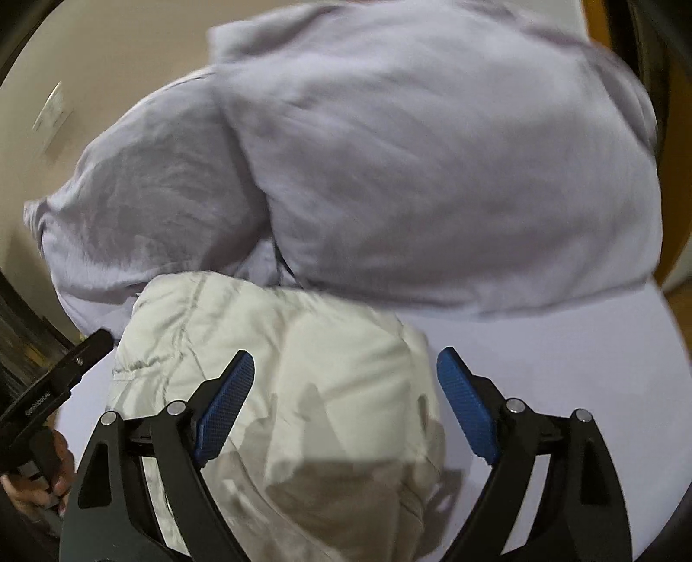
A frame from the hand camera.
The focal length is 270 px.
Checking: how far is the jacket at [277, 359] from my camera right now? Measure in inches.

Roughly 6.5 inches

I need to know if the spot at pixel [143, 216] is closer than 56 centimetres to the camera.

Yes

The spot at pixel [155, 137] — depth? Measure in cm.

Roughly 21.4 centimetres

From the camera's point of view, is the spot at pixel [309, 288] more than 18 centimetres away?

Yes

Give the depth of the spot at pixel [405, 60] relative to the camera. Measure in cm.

Roughly 15.2 centimetres

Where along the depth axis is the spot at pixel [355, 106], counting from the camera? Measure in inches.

Roughly 6.9 inches

